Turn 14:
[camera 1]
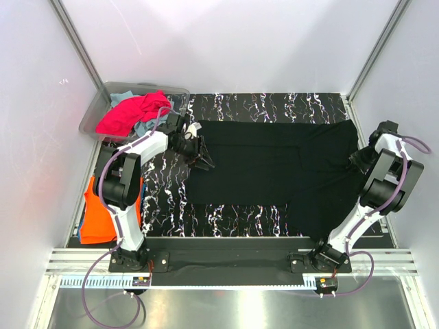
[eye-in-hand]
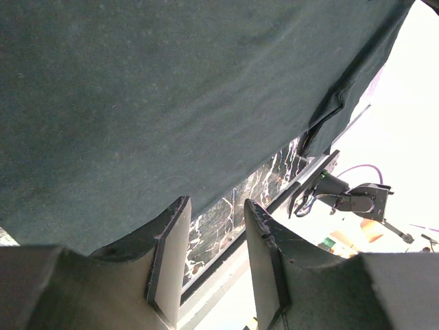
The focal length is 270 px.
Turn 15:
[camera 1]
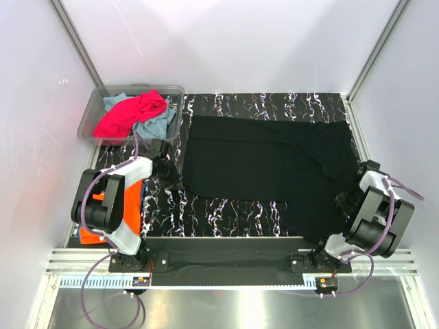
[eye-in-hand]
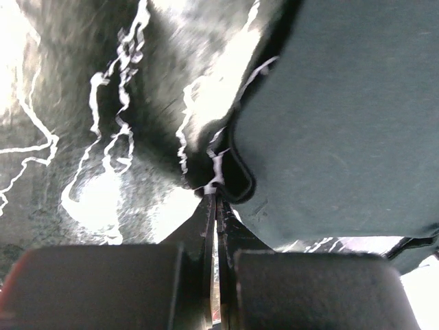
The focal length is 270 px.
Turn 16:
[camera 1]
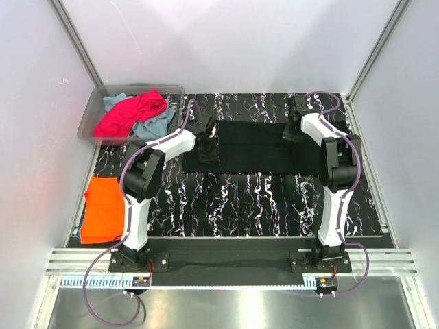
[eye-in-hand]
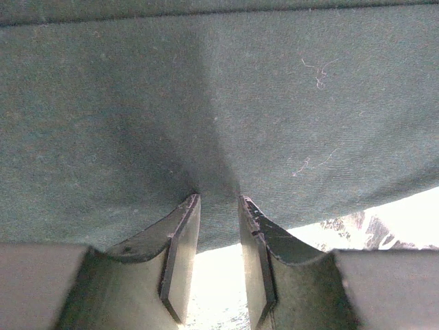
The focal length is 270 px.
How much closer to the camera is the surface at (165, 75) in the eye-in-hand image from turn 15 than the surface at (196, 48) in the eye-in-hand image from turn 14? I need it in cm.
8.2 centimetres

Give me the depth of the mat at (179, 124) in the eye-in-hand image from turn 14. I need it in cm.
20.4 centimetres

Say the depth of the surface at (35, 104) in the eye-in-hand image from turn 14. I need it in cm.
12.6 centimetres

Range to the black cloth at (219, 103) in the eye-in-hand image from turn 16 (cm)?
12.8 centimetres

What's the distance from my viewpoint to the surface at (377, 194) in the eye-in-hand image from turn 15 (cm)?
24.6 centimetres

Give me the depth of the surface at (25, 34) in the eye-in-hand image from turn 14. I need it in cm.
11.2 centimetres

